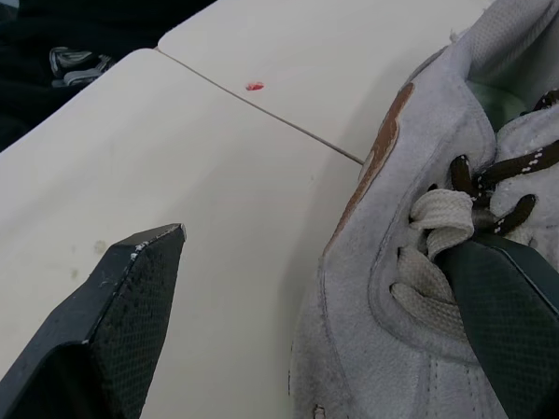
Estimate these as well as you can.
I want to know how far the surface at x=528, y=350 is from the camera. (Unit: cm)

Around 6.6cm.

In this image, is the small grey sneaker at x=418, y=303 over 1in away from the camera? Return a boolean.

True

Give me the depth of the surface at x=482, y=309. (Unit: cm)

It's 8.0cm away.

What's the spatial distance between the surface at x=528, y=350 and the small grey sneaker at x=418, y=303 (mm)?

It comes to 29mm.

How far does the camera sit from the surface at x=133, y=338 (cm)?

About 6.7cm from the camera.

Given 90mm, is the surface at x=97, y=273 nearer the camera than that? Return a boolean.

True

